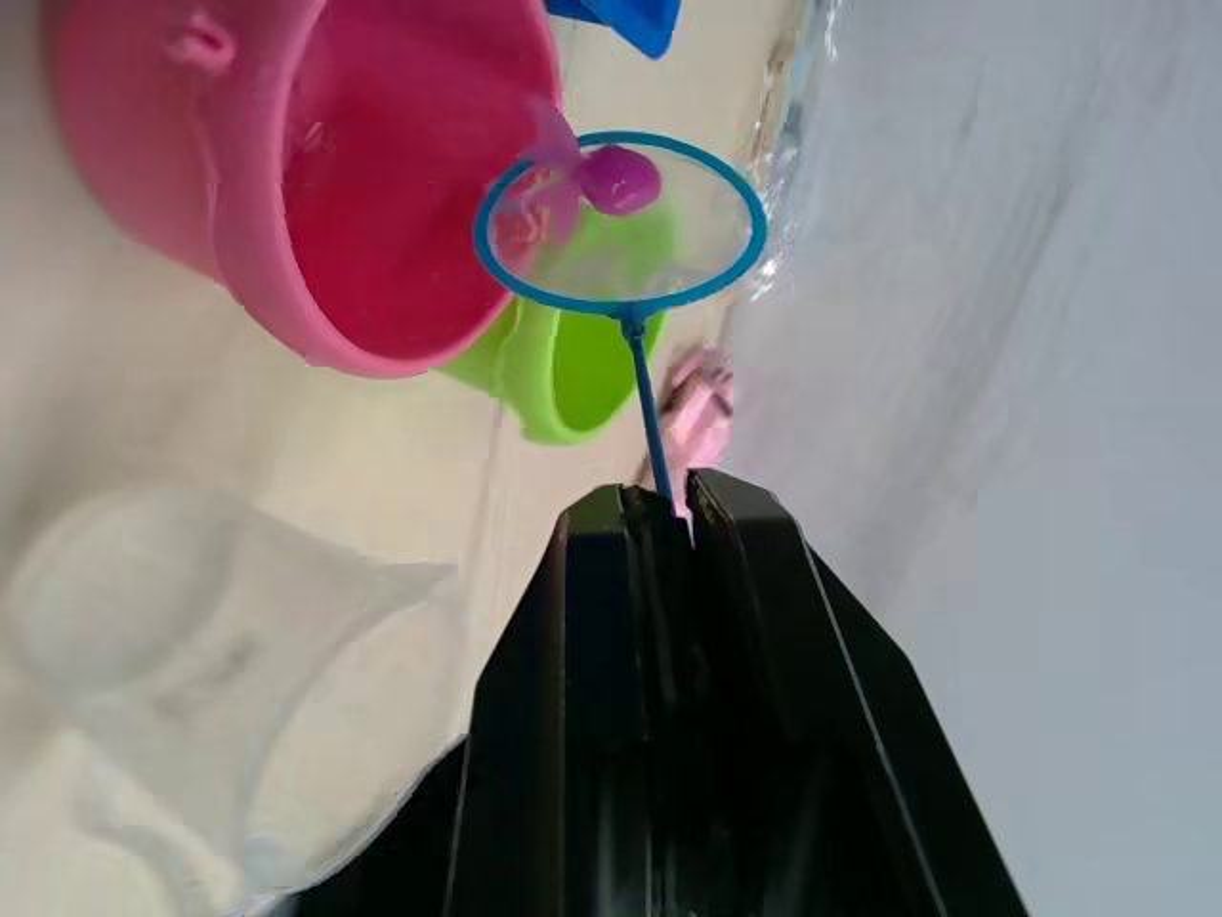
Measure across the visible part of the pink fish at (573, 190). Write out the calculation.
Actual size ≈ 3.0 cm
Opposite edges: (548, 237), (596, 149)
Size in pixels = √((596 − 548)² + (237 − 149)²) = 100 px
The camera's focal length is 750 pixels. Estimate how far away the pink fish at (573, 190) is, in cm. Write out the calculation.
Depth = focal length × actual size ÷ size in pixels = 750 × 3.0 ÷ 100 = 22.5 cm
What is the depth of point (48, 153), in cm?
19.2
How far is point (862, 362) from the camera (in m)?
0.764
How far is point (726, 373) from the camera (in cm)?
75.2
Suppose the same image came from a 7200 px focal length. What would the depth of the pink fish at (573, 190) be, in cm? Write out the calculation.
Depth = focal length × actual size ÷ size in pixels = 7200 × 3.0 ÷ 100 = 216.0 cm
